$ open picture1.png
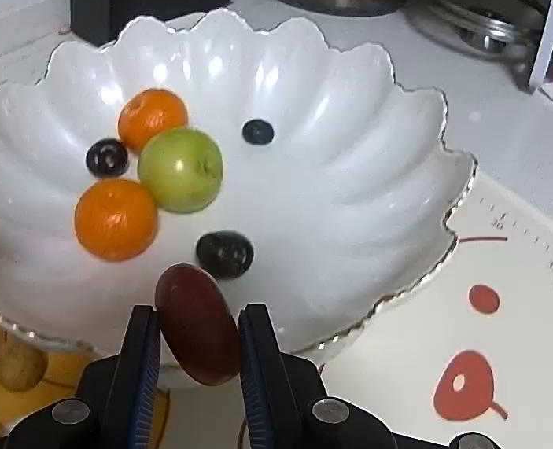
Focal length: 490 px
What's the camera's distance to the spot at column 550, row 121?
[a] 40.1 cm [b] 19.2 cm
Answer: [a] 40.1 cm
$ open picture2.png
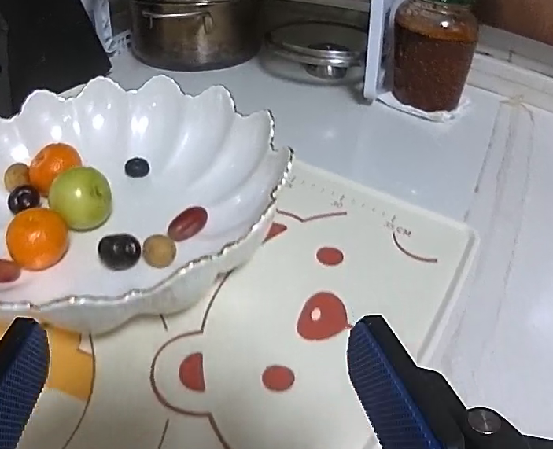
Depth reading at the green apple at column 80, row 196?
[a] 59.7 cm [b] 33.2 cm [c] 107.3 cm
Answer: [b] 33.2 cm
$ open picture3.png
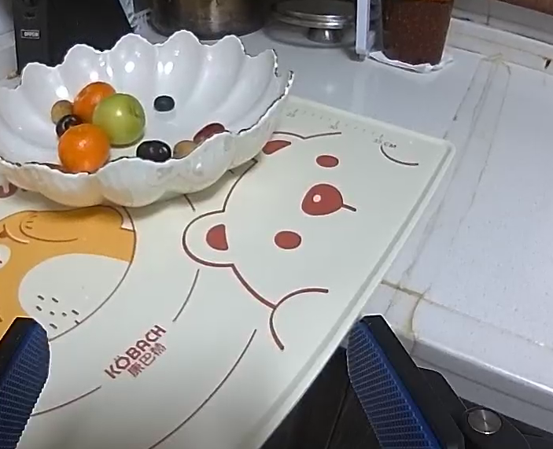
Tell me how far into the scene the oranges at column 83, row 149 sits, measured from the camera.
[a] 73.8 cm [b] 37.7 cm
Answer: [b] 37.7 cm
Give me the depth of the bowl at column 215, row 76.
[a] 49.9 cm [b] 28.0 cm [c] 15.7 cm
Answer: [a] 49.9 cm
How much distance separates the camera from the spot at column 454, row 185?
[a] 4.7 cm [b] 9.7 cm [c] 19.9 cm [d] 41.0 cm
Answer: [d] 41.0 cm
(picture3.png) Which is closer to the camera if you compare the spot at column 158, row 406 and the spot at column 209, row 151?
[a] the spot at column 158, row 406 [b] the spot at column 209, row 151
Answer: [a] the spot at column 158, row 406
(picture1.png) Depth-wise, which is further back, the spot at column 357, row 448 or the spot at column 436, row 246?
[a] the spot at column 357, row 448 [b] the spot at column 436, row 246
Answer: [b] the spot at column 436, row 246
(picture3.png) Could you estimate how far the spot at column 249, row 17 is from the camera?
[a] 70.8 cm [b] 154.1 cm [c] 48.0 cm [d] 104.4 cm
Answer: [a] 70.8 cm
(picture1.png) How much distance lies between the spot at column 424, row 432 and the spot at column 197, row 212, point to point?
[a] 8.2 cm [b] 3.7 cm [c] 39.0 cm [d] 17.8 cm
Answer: [d] 17.8 cm
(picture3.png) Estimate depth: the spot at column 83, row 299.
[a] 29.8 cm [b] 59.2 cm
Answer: [a] 29.8 cm
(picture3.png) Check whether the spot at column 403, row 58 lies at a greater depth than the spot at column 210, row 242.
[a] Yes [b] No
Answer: [a] Yes
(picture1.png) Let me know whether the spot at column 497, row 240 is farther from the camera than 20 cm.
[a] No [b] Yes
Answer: [b] Yes
